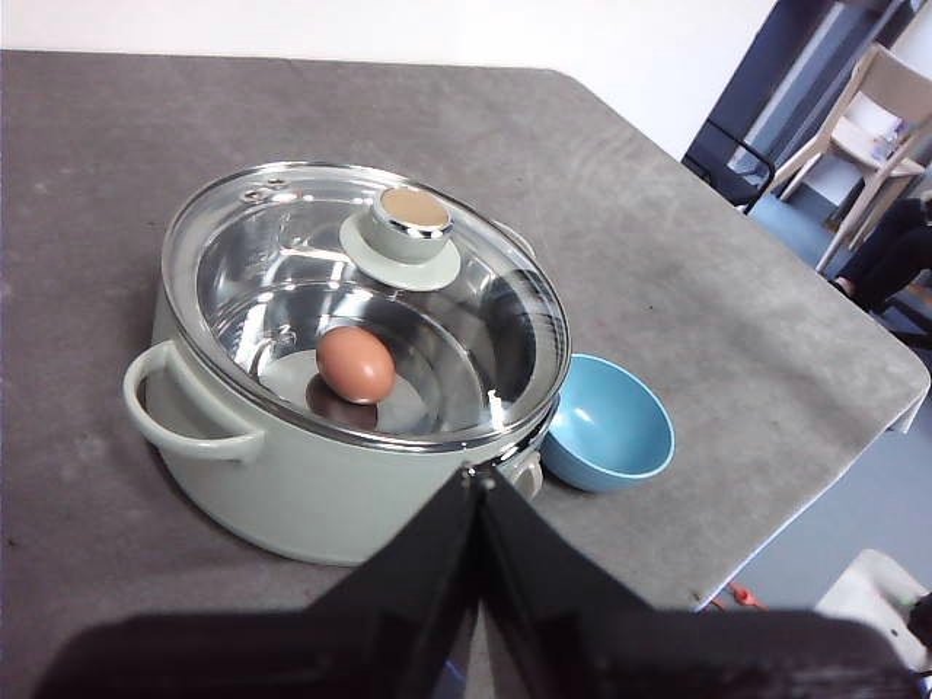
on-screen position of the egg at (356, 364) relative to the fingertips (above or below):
Above
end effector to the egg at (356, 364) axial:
272 mm
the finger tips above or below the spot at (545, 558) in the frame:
Above
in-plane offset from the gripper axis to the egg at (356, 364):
Left by 76 mm / down by 83 mm
